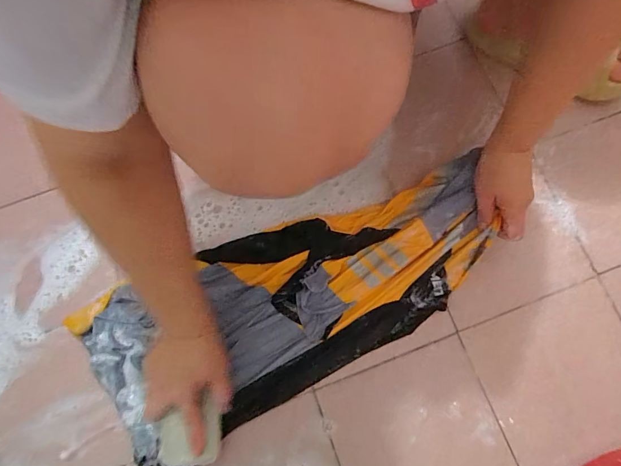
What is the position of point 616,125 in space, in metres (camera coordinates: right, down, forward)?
(0.441, -0.153, 0.523)

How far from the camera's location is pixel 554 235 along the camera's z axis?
48.2 centimetres

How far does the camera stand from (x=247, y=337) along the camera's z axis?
1.590 feet

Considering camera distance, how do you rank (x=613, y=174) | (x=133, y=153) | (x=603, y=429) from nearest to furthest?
(x=133, y=153) < (x=603, y=429) < (x=613, y=174)

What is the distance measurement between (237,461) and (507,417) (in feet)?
1.106

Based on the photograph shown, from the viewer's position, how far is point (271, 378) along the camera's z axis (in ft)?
1.520

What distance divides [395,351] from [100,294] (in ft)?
1.325

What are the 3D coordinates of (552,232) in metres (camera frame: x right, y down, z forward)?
(0.328, 0.000, 0.483)

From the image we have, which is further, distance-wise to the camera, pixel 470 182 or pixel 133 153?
pixel 470 182

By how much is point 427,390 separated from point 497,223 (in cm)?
22.6

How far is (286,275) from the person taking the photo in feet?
1.650

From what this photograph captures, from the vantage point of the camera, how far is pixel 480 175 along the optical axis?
42.5 cm

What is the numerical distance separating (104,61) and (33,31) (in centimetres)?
3.0

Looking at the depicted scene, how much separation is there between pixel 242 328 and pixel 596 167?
0.542 metres

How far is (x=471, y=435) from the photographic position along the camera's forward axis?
0.424 m

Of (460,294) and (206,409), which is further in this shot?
(460,294)

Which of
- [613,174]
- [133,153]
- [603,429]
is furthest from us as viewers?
[613,174]

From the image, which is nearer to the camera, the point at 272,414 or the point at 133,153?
the point at 133,153

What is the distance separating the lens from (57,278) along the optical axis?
53.9 cm

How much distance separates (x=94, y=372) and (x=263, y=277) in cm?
24.8

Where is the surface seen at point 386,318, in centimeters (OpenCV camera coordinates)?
(10.0, 11.2, 47.2)

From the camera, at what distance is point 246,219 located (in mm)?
540

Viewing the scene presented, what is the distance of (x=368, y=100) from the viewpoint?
23.4 cm
